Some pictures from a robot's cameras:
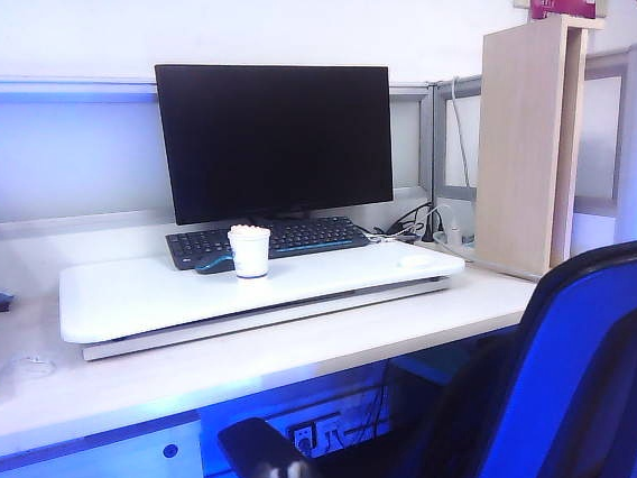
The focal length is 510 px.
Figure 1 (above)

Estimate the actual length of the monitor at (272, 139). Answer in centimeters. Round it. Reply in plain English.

55 centimetres.

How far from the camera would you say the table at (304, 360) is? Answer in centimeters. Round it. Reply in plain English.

The depth is 75 centimetres.

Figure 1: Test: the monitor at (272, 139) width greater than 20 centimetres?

Yes.

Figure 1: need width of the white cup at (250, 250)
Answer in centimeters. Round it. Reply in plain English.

7 centimetres wide.

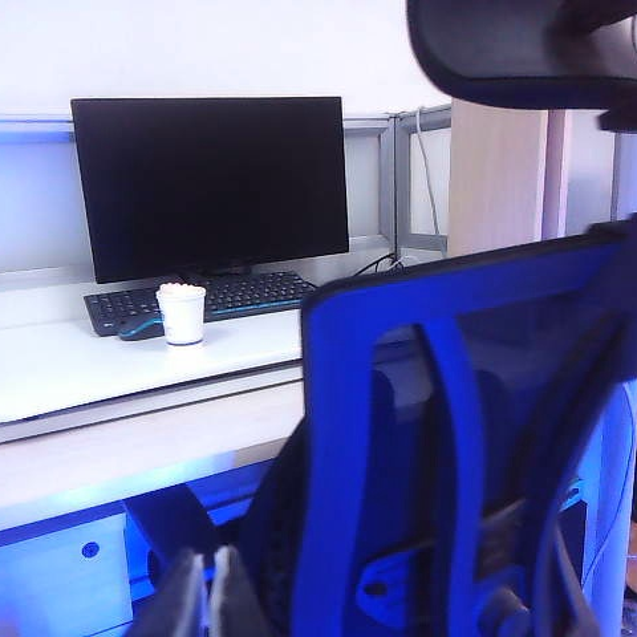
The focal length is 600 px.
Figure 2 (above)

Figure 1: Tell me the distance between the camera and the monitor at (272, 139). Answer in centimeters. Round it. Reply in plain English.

120 centimetres.

